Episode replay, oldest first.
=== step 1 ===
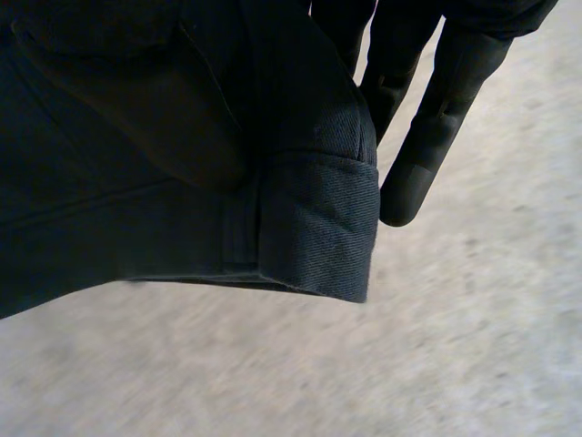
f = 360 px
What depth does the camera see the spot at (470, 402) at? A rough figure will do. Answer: around 624 millimeters
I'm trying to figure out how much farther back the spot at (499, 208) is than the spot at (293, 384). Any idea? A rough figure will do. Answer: around 96 millimeters
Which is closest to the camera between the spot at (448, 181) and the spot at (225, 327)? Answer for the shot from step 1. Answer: the spot at (225, 327)
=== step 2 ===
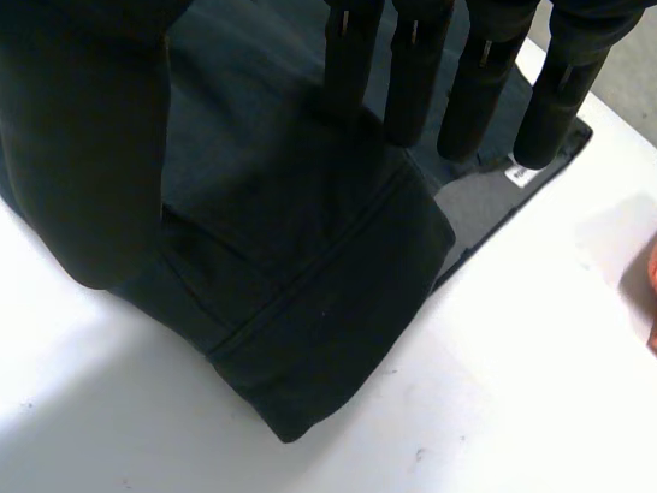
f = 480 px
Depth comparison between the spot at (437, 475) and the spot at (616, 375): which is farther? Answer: the spot at (616, 375)
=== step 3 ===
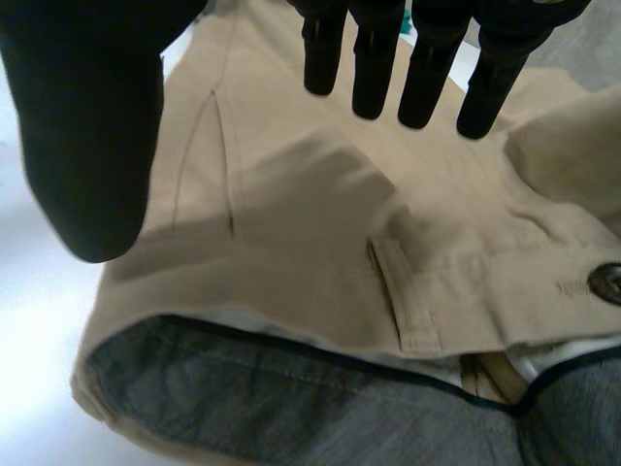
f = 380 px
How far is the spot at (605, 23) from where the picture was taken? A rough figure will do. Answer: around 587 millimeters
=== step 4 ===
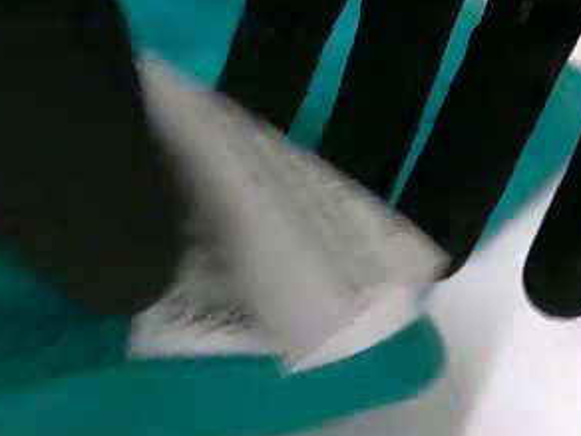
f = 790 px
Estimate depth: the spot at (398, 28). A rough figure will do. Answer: around 136 millimeters
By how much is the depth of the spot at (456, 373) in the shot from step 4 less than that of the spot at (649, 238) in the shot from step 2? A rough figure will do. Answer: 205 millimeters
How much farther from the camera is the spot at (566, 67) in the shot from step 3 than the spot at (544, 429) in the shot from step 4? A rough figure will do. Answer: 445 millimeters
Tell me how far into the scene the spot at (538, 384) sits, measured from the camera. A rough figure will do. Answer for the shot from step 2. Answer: around 232 millimeters
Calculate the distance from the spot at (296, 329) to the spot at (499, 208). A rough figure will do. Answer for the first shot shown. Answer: around 432 millimeters
